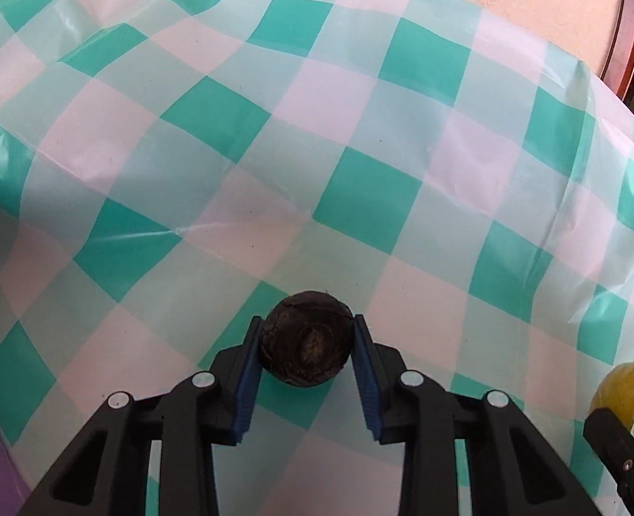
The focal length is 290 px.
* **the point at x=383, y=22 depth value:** 0.16 meters
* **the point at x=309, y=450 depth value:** 0.10 meters
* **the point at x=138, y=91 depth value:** 0.13 meters
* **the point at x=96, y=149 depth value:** 0.12 meters
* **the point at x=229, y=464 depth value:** 0.09 meters
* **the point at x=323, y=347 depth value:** 0.10 meters
